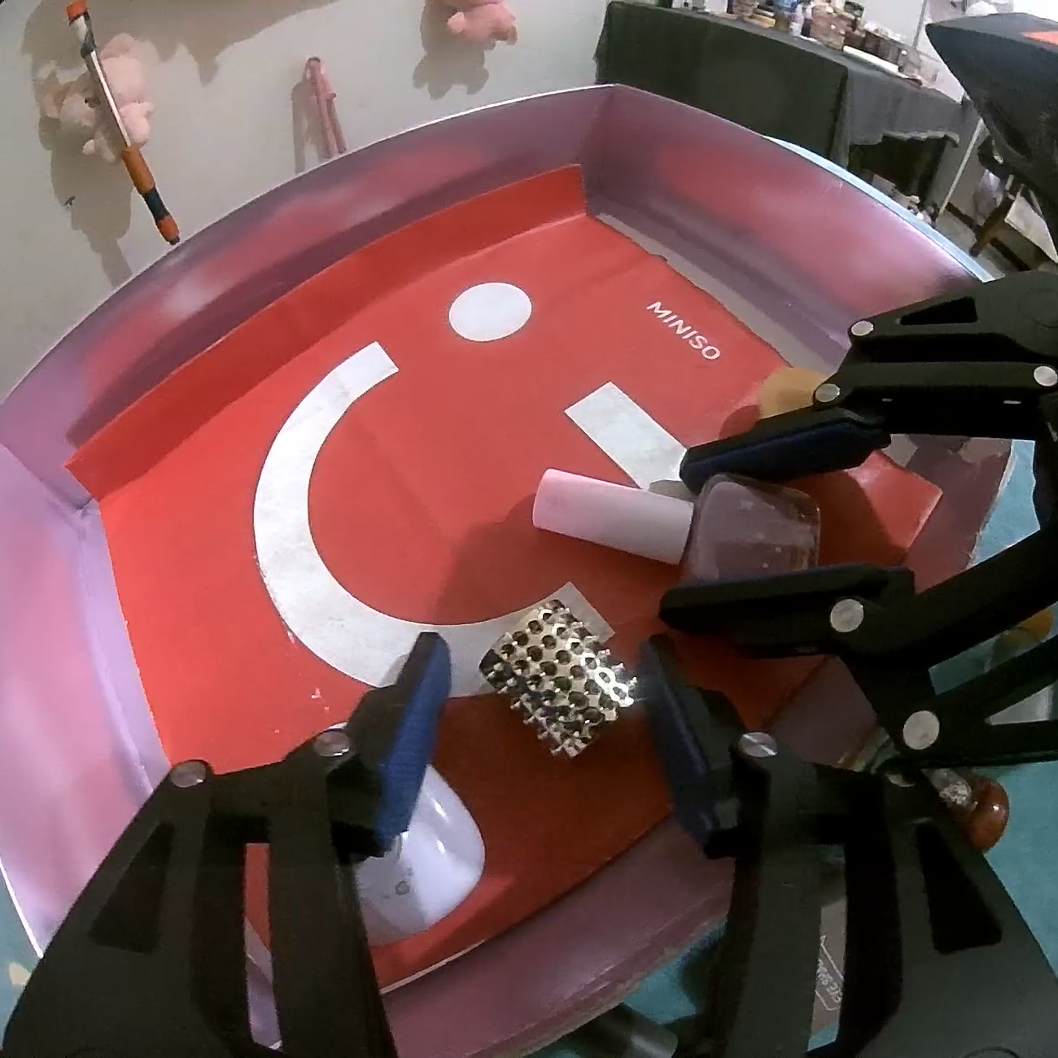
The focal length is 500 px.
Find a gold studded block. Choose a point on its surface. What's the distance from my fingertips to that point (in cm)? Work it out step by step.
Where the fingertips would meet: pixel (541, 650), depth ≈ 13.1 cm
Gold studded block: pixel (553, 670), depth ≈ 10.2 cm
Ahead = object depth − fingertip depth = 10.2 − 13.1 = -2.9 cm
Right of the fingertips ≈ 0.3 cm
Down from the fingertips ≈ -0.3 cm
Total distance = √(ahead² + right² + down²) = √((-2.9)² + 0.3² + (-0.3)²) = 2.9 cm
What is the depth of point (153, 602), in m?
0.133
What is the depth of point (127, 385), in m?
0.137
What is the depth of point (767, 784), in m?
0.063
